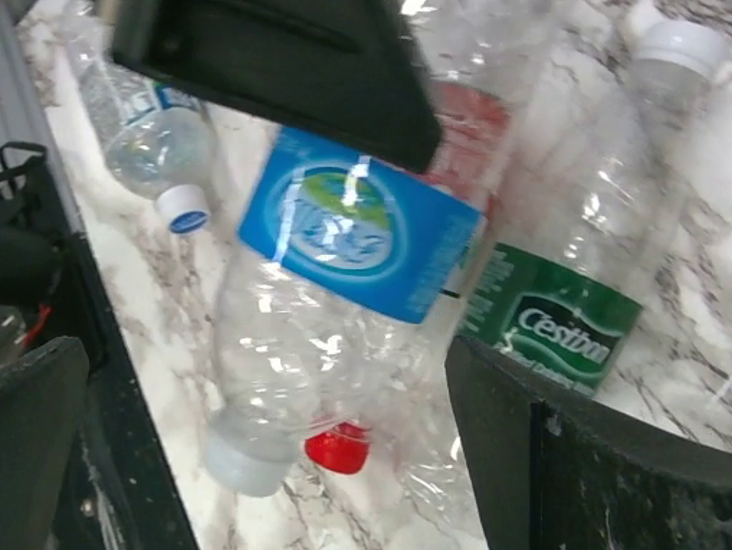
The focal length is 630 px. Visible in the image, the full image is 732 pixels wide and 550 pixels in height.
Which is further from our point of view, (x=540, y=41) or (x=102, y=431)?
(x=102, y=431)

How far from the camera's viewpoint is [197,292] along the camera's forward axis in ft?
1.346

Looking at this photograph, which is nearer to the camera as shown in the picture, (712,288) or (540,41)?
(712,288)

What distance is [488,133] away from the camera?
0.287 metres

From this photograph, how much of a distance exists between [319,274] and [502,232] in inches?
7.02

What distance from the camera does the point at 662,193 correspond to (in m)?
0.299

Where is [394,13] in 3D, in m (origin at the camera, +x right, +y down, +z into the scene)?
(0.007, -0.063, 0.152)

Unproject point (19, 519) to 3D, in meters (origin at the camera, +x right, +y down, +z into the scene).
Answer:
(-0.063, 0.044, 0.106)

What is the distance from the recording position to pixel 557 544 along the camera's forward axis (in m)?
0.094

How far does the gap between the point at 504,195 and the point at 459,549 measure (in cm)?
18.0

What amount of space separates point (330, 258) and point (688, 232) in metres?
0.197

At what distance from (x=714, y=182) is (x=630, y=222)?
3.8 cm

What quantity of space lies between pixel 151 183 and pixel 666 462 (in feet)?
1.157

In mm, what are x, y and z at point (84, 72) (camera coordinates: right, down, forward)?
(-187, -135, 393)

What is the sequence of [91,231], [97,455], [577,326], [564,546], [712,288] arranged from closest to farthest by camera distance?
[564,546]
[577,326]
[712,288]
[97,455]
[91,231]

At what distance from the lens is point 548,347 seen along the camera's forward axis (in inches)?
10.00

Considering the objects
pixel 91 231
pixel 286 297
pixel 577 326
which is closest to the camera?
pixel 286 297

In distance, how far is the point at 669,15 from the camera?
12.18 inches

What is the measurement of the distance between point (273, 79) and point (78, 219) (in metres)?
0.378

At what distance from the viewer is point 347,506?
34.6 centimetres

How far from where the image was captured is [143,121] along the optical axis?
36.7 cm

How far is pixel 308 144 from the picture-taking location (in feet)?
0.565
